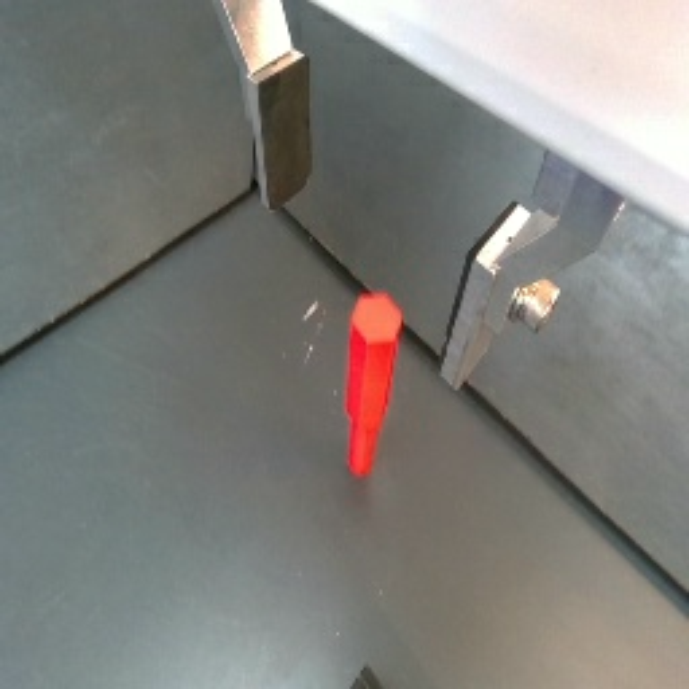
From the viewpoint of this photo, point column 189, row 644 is 8.3 inches away.
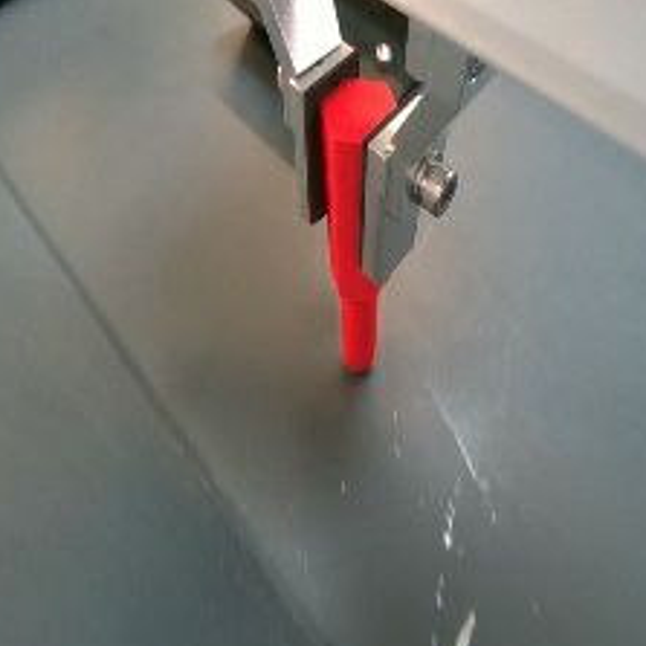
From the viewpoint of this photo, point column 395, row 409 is 7.9 inches away.
